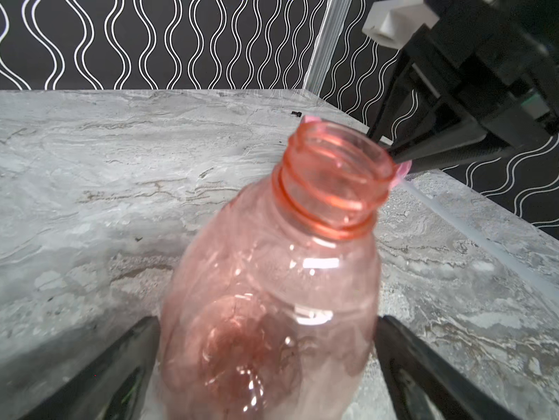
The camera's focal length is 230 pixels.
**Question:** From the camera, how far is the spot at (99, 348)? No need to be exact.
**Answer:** 5in.

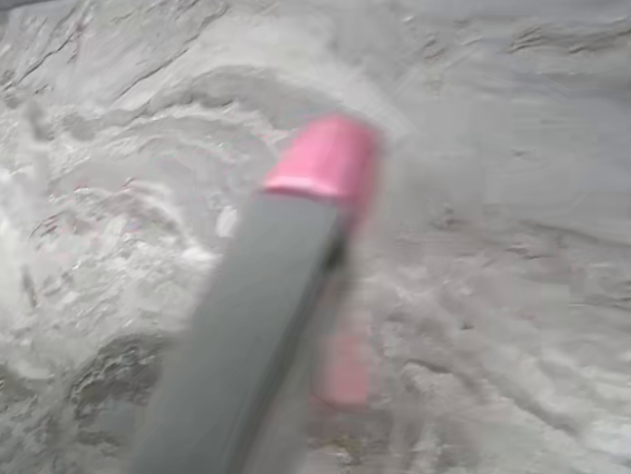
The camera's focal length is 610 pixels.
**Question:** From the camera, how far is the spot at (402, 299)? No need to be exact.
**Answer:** 16in.

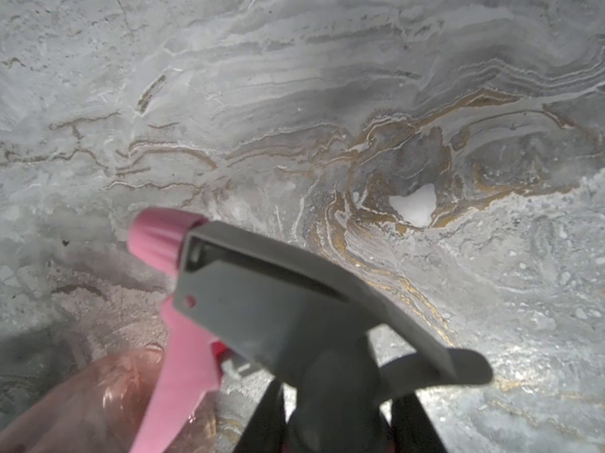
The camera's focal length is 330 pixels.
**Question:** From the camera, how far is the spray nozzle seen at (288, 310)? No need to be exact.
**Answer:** 3in.

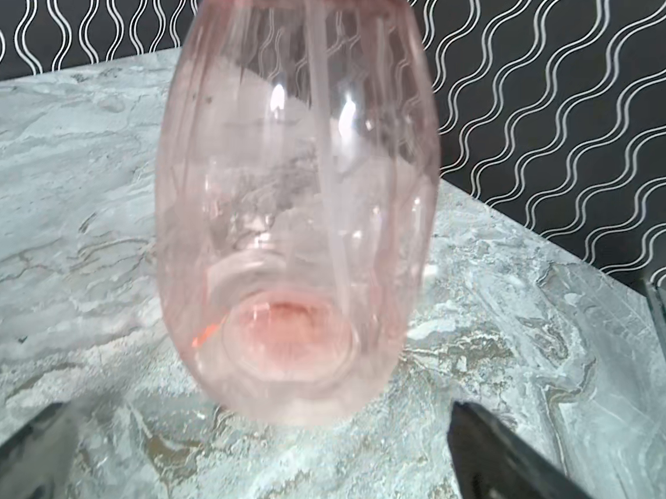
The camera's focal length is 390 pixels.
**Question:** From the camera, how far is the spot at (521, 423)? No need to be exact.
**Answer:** 13in.

